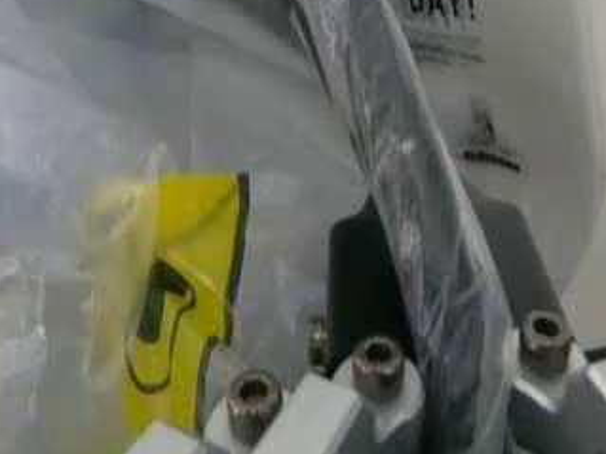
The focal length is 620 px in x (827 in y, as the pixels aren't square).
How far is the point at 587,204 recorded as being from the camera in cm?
27.4

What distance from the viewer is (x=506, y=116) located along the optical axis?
0.977 ft

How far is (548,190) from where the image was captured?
29.4 cm

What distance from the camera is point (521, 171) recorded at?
309 mm

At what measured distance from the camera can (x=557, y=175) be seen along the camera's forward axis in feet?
0.932

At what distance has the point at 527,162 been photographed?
30.1 centimetres

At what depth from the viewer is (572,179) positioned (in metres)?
0.277

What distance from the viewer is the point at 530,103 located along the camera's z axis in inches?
11.01
